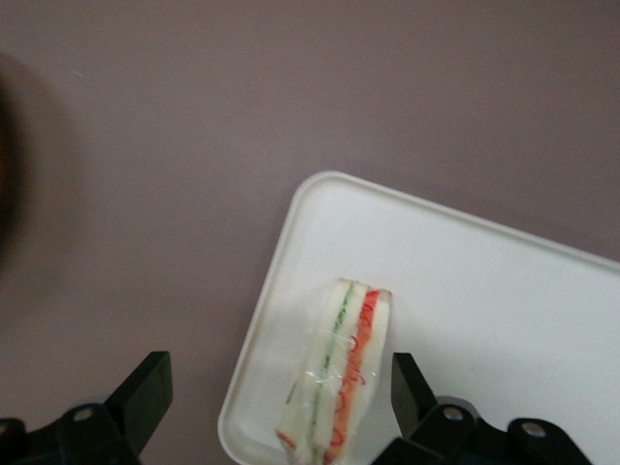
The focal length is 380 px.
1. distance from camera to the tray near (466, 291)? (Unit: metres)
approx. 0.31 metres
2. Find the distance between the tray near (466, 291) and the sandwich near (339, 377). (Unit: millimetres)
approx. 132 millimetres
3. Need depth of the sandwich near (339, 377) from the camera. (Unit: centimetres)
approx. 27 centimetres
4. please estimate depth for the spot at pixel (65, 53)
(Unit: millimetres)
approx. 356 millimetres
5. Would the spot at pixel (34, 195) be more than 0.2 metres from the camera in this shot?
yes
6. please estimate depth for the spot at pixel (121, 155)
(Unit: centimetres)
approx. 35 centimetres
